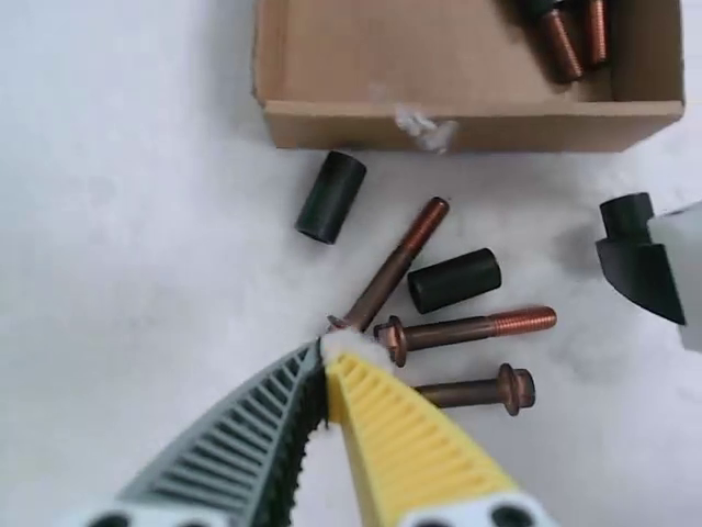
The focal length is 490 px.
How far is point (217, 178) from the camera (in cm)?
21.7
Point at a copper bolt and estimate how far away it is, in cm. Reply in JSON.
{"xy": [400, 340], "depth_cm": 19.5}
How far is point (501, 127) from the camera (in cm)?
18.9
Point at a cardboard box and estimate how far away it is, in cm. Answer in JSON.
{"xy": [340, 65], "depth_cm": 22.6}
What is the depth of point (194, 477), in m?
0.083
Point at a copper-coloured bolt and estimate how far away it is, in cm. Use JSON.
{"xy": [434, 211], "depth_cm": 20.9}
